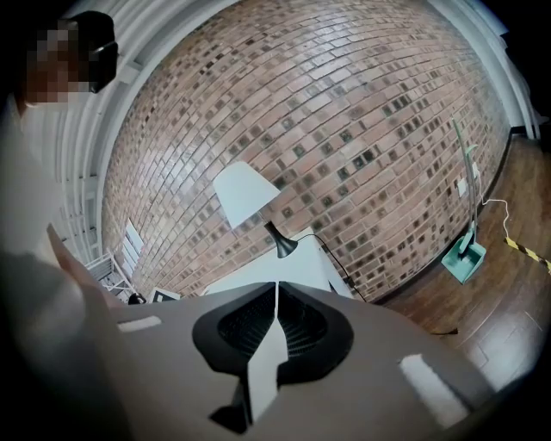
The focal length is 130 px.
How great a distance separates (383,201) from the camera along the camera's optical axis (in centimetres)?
47.6

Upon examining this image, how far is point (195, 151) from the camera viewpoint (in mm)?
551

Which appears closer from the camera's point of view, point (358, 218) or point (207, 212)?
point (358, 218)

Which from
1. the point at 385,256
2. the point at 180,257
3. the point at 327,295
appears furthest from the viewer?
the point at 180,257

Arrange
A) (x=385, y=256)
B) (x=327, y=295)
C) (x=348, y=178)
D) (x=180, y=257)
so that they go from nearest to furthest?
(x=327, y=295), (x=348, y=178), (x=385, y=256), (x=180, y=257)

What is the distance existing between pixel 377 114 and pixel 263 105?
1.608ft

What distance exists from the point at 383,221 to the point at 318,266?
45.4cm

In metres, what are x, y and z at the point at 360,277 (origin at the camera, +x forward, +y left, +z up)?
(0.599, -0.457, -0.319)

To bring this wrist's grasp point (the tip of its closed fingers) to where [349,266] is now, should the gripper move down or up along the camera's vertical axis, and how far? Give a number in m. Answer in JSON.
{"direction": "down", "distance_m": 0.189}

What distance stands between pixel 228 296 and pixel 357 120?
2.209 feet

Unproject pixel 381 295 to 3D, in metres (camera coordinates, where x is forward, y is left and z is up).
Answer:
(0.609, -0.659, -0.474)

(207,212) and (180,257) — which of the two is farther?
(180,257)

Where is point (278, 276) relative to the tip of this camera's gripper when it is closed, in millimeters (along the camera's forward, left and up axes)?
(271, -14, -121)

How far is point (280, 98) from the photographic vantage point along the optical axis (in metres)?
0.43

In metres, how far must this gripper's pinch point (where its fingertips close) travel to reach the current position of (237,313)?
0.05

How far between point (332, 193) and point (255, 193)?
0.33 metres

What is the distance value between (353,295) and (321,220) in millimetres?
509

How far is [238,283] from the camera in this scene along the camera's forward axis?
1.698 feet

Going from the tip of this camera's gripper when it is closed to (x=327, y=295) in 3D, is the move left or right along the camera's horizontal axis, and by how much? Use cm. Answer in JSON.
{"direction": "right", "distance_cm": 4.3}

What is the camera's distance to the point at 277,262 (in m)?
0.47

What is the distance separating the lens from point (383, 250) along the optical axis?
0.54 meters

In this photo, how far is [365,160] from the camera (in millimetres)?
448

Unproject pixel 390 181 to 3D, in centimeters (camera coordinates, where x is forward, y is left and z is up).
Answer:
(44.8, -49.8, 16.5)

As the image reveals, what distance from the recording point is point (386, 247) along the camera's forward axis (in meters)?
0.53

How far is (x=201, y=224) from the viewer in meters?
0.66

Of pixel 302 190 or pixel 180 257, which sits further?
pixel 180 257

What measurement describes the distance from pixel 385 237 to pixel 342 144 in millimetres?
474
